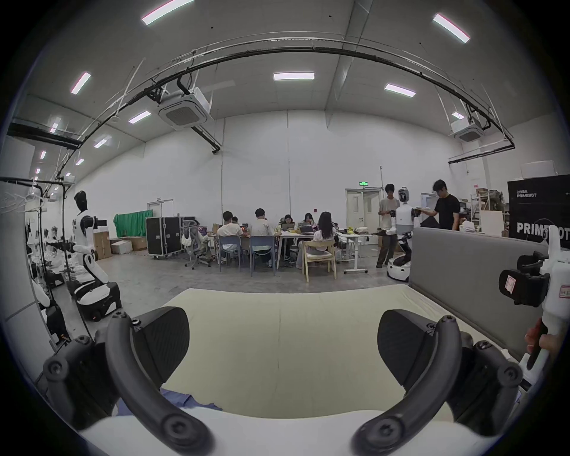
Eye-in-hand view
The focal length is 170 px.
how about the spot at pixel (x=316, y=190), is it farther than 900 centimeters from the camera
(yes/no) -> no
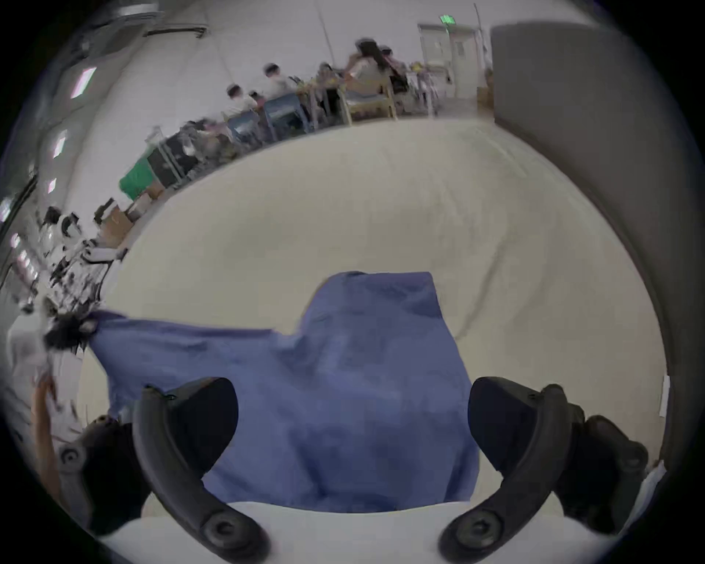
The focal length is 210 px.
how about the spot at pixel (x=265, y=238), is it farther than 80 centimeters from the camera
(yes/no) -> no
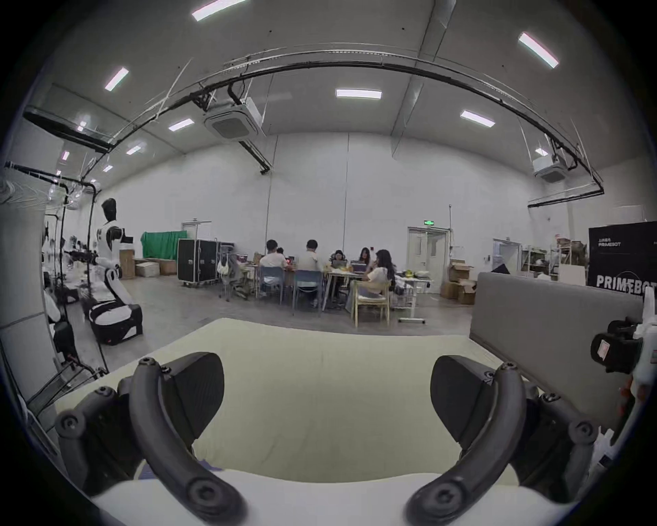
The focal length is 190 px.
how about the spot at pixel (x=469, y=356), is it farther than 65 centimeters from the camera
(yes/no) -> yes
